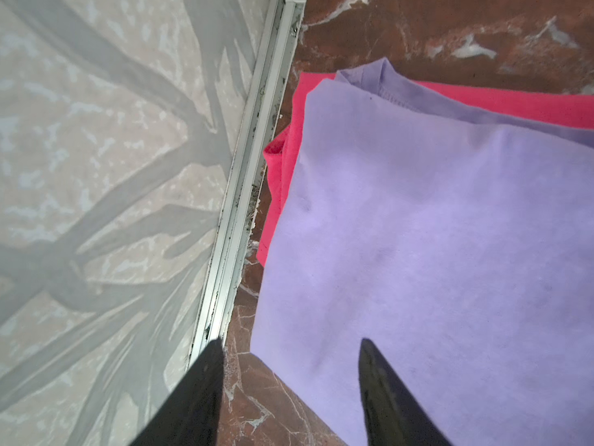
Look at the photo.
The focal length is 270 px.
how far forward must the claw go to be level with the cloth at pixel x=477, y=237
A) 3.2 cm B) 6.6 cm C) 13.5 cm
B

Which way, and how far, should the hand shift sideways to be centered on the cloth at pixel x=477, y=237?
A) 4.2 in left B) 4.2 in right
B

